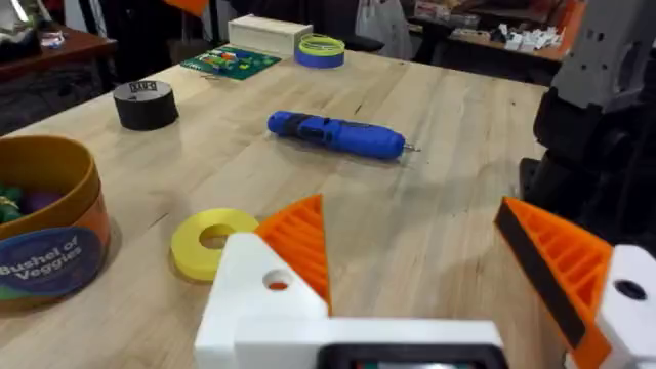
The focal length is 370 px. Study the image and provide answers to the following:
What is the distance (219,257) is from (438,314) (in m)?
0.207

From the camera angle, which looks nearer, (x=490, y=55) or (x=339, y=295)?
(x=339, y=295)

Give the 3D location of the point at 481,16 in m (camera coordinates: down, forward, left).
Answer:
(-0.879, 1.915, -0.802)

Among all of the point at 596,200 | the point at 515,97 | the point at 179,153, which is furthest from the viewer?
the point at 515,97

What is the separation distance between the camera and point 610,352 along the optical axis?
125 millimetres

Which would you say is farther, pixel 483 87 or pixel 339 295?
pixel 483 87

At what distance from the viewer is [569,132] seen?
36.5 cm

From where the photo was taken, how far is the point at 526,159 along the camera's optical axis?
55.7 centimetres

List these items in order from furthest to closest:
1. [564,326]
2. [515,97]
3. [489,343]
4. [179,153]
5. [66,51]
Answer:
[66,51]
[515,97]
[179,153]
[564,326]
[489,343]

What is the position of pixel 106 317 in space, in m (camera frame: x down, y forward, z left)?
(0.107, 0.311, 0.182)

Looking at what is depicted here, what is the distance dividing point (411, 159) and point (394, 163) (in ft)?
0.102

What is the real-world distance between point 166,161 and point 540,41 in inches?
71.12

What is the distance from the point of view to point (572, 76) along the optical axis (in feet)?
1.150

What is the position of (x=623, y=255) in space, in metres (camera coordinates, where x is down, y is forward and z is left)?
(0.027, 0.151, -0.121)

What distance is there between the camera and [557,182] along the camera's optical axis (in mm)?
413

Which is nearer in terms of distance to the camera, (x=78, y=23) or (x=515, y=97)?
(x=515, y=97)

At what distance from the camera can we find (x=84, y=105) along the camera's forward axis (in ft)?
2.057

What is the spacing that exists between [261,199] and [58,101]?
107.93 inches

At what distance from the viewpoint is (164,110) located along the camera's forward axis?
1.885 feet

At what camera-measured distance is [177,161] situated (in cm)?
50.7

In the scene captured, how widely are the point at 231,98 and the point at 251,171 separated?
24.2 cm

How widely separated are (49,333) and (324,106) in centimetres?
52.0

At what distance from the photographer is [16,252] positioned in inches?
10.52
